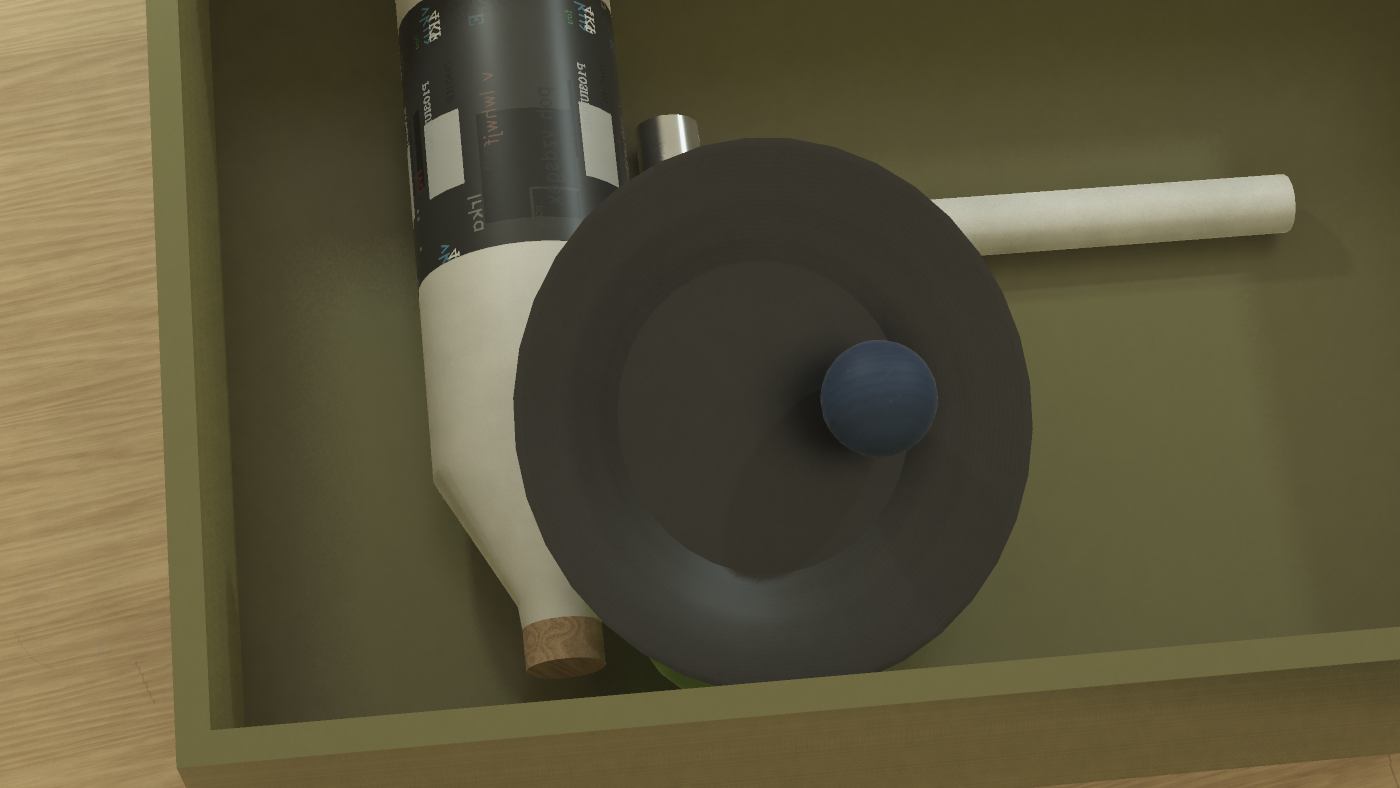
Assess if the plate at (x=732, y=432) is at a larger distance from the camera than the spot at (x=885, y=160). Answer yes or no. No
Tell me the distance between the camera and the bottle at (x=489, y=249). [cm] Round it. 96 cm
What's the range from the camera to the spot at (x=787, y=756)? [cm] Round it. 89 cm
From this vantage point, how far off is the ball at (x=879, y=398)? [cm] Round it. 90 cm
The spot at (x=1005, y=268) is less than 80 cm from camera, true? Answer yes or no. No
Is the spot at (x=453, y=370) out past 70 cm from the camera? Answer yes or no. Yes
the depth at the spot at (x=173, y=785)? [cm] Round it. 97 cm
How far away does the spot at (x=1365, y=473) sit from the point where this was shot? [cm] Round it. 105 cm
